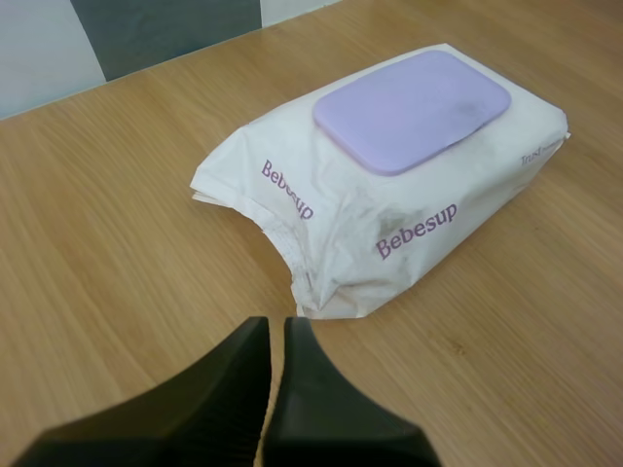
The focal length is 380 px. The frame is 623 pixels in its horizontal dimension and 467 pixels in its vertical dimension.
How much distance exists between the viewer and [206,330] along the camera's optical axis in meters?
0.212

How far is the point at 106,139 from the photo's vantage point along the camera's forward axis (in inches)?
11.06

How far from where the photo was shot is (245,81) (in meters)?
0.327

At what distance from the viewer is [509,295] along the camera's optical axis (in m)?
0.239

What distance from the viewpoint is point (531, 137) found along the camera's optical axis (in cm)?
21.8

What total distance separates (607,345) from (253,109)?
0.296 m

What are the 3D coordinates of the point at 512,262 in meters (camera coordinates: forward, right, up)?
(0.252, 0.130, -0.020)

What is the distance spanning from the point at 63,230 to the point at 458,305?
9.95 inches

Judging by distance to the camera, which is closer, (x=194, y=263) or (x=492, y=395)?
(x=492, y=395)

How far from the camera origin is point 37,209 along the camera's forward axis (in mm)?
245

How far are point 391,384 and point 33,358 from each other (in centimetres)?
19.1

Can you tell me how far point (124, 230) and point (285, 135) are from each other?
0.124 m

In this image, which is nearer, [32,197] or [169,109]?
[32,197]

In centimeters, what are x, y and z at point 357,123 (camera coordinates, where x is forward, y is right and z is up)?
(19.9, 2.1, 5.8)

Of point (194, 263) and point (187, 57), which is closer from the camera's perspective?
point (194, 263)

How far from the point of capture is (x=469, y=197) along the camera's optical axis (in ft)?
0.653

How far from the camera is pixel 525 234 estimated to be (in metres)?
0.265

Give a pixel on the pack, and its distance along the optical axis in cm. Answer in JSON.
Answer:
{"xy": [389, 209], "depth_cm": 18.2}
